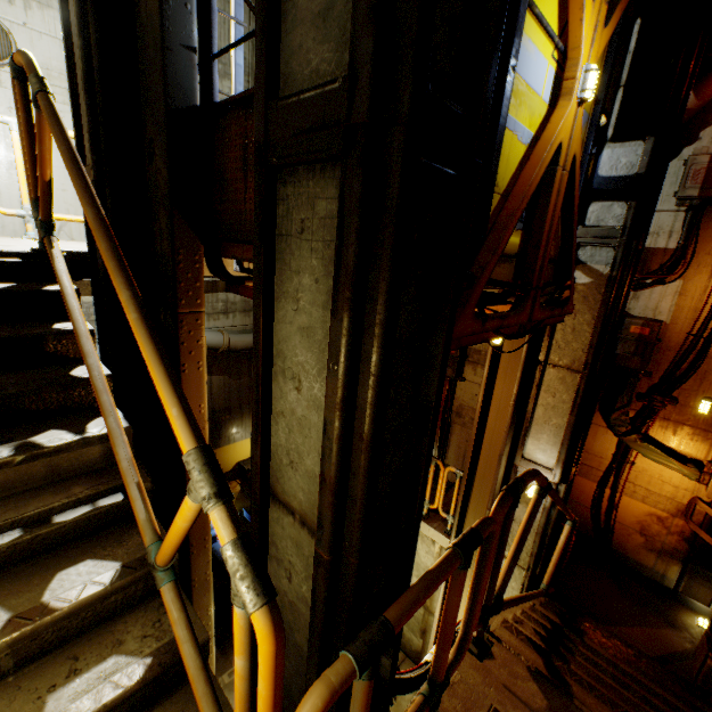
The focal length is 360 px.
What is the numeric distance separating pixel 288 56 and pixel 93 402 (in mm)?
2452

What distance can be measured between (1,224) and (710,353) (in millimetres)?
12620

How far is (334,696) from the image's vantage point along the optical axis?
1142 millimetres

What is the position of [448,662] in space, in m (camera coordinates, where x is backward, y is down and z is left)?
(-2.19, 1.85, -0.56)

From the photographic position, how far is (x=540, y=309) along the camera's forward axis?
303 cm

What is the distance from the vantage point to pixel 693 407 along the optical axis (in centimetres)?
564

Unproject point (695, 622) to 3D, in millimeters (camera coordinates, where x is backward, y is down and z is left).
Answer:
(-5604, 4126, -5248)

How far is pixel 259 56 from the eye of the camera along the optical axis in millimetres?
1273

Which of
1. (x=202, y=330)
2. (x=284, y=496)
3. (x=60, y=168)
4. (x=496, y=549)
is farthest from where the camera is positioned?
(x=60, y=168)

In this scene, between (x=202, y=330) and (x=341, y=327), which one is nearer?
(x=341, y=327)

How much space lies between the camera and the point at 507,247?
104 inches

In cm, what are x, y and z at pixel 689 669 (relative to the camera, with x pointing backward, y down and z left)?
(-493, 427, -454)

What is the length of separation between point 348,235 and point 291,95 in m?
0.54

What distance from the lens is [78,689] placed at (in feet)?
5.23

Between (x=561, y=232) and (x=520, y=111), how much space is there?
4.16 feet

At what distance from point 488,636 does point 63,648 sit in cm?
263

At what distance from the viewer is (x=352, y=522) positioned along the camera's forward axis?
1396mm

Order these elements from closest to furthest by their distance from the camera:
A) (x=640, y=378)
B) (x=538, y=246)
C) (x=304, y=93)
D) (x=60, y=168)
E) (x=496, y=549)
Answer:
(x=304, y=93), (x=496, y=549), (x=538, y=246), (x=640, y=378), (x=60, y=168)

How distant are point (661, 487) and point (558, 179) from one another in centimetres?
611

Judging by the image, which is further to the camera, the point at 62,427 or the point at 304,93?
the point at 62,427

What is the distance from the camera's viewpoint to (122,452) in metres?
2.06

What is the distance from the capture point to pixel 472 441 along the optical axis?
17.2 feet
